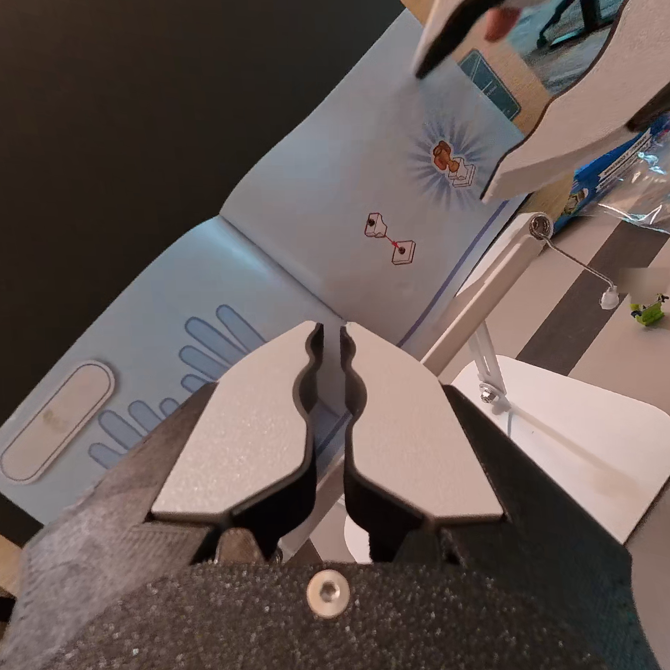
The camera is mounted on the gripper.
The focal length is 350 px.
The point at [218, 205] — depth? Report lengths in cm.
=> 14.8 cm
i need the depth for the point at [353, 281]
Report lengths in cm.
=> 15.8 cm
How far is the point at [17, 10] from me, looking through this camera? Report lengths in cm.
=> 14.0 cm
